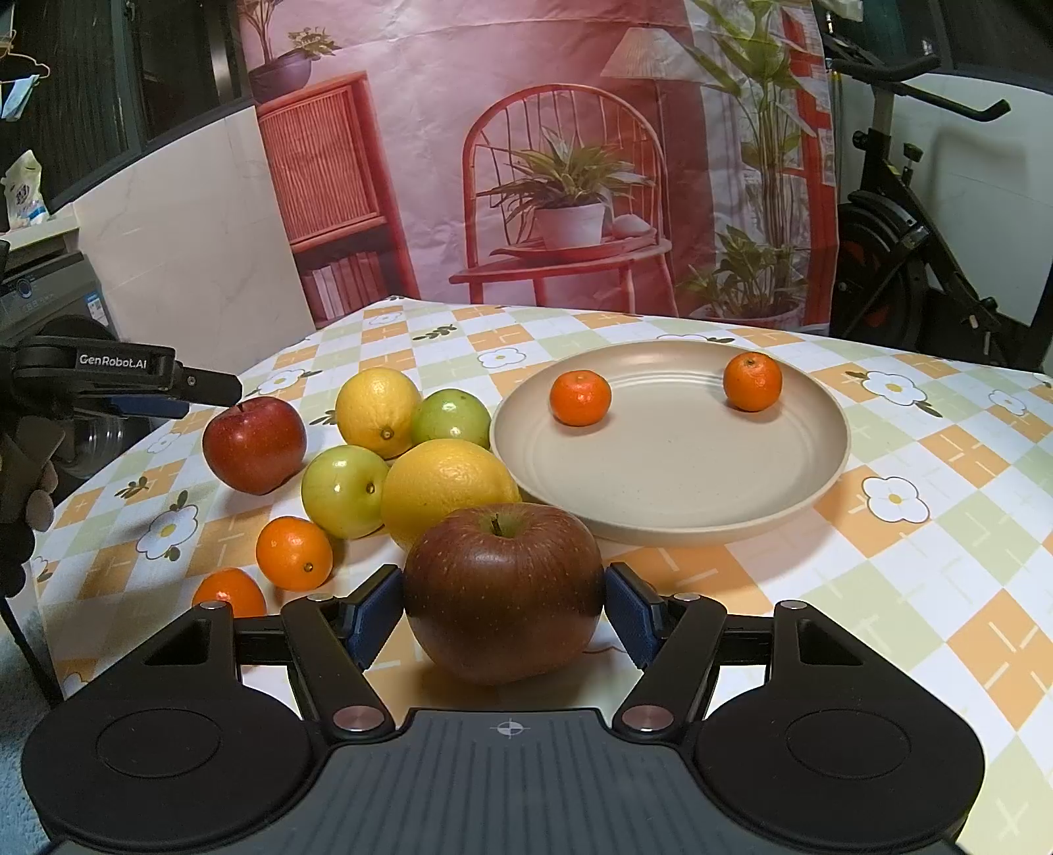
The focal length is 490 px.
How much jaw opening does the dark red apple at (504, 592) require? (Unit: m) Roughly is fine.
The dark red apple at (504, 592): about 0.05 meters.
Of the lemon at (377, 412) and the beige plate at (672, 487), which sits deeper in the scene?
I'd go with the lemon.
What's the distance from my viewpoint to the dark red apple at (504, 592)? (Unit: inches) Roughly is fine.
Maybe 5 inches.
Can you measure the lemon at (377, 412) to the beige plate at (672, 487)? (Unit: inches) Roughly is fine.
Estimated: 7 inches.
